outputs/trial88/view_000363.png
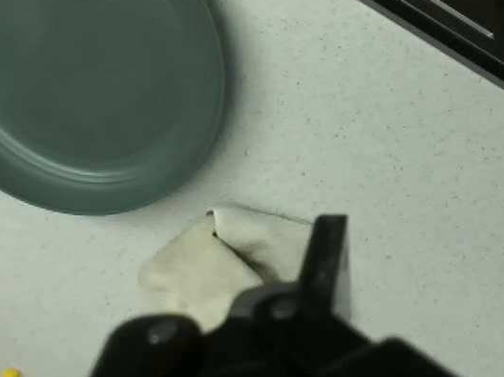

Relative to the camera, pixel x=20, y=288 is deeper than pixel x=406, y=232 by 0.131 meters.
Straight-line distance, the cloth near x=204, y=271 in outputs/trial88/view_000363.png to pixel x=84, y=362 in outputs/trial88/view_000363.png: 0.204 meters.
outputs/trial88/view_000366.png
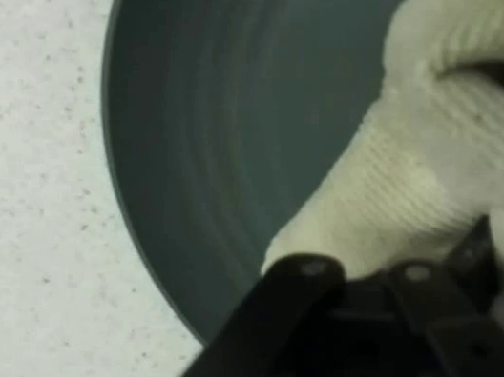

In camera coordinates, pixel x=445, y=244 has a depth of 0.143 meters.
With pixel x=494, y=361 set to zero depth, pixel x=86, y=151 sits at 0.188 meters.
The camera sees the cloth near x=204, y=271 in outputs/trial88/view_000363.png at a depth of 0.585 meters.
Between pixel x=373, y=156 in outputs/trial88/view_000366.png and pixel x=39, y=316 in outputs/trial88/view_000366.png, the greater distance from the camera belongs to pixel x=39, y=316 in outputs/trial88/view_000366.png.
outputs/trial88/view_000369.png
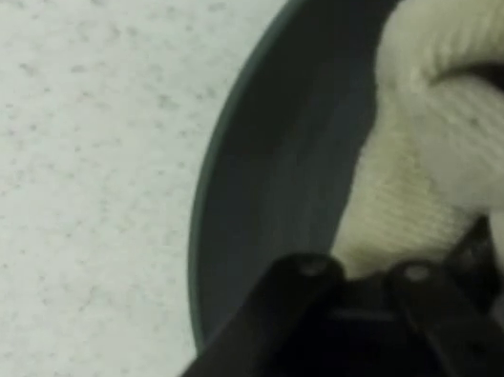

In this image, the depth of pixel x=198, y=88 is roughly 0.191 meters.
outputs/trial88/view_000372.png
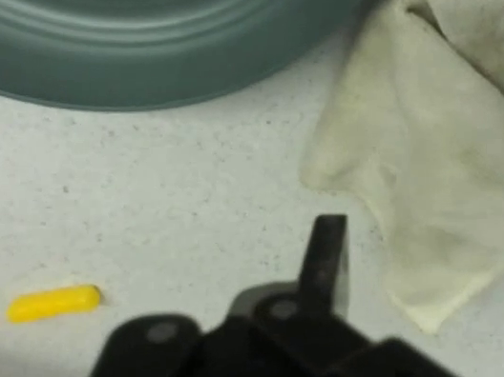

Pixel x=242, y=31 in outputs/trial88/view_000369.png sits 0.179 meters from the camera.
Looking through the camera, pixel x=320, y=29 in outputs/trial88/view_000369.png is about 0.167 meters away.
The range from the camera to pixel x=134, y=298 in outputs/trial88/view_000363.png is 0.674 meters.
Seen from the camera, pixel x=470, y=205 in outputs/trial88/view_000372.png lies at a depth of 0.293 meters.
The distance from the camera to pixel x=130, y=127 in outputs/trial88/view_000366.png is 0.228 meters.
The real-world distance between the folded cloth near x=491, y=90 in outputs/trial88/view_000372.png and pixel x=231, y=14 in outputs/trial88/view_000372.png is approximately 0.110 meters.
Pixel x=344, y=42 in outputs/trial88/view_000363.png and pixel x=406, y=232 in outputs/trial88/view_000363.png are 0.167 meters apart.
